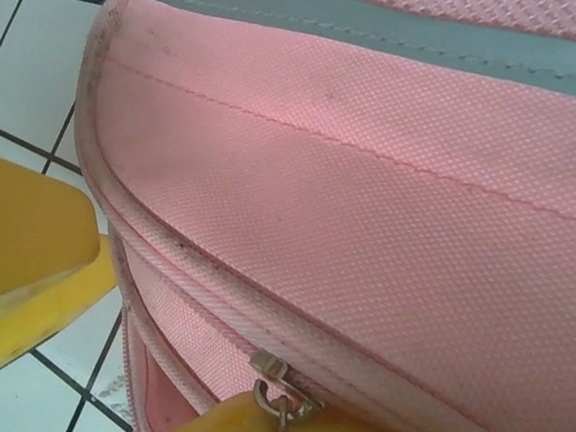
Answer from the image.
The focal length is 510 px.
Query: delta depth the surface at (x=156, y=138) vs the surface at (x=351, y=156)? No need to be exact. Say it as you would aloud.
Result: Two centimetres
Query: Measure the surface at (x=65, y=70) to the surface at (x=156, y=138), straight line. No need to be exact. Say it as you would aloud.
Result: Twenty-four centimetres
Query: What's the depth to the surface at (x=423, y=26)? No need to be exact. Say it as you would aloud.
Result: Nine centimetres
Query: Which is the more distant of the surface at (x=65, y=70) and the surface at (x=226, y=208)?
Result: The surface at (x=65, y=70)
Query: Can you tell how far the surface at (x=464, y=196) is from the camera? No need to be exact. Say it as you would aloud.
Result: Eight centimetres
Query: Estimate the distance between the camera and the surface at (x=300, y=172). No need to be exact. Say it as you would aloud.
Result: Ten centimetres
